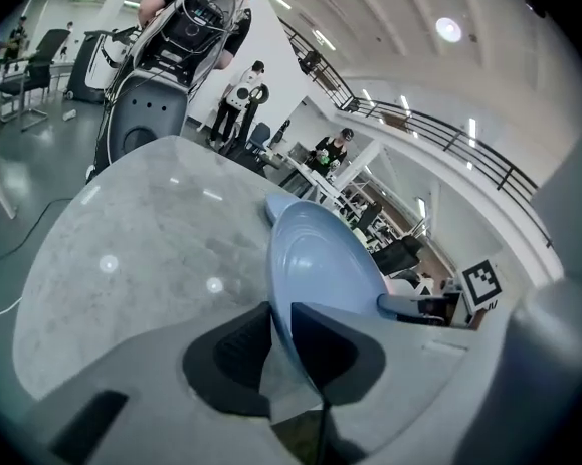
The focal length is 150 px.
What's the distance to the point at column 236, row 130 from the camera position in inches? 47.0 inches
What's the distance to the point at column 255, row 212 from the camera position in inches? 14.9 inches
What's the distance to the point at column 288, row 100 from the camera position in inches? 107.7 inches
